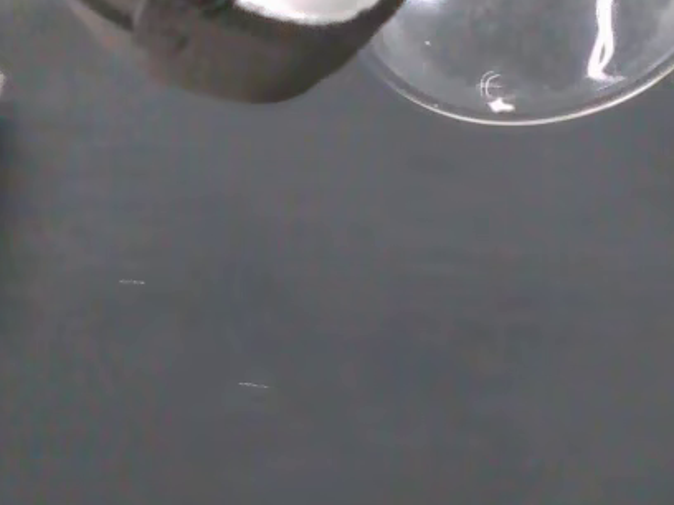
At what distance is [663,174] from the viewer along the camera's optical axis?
299 mm

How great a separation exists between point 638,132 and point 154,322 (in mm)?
160

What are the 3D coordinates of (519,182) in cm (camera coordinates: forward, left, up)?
(30.9, -5.6, 2.2)

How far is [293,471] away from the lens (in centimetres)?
27.3

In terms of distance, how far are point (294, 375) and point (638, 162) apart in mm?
122

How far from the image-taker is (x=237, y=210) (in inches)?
12.91

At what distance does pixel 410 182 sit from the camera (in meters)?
0.318

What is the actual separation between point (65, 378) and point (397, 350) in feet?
0.328

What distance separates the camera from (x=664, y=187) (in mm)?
296

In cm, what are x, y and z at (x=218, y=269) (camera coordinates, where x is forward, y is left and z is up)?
(31.6, 3.7, -0.5)

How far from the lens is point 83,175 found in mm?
351

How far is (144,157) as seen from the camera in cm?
35.0

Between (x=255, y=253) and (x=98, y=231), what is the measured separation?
57 mm

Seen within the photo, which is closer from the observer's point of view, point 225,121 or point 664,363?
point 664,363

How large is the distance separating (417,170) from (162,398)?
105 millimetres

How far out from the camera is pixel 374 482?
26.6 cm

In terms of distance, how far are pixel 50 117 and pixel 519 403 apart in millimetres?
204

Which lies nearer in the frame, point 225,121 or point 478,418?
point 478,418

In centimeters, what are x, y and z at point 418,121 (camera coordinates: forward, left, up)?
(33.2, -2.7, 4.4)

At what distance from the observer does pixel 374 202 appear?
0.317m

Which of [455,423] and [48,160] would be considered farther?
[48,160]
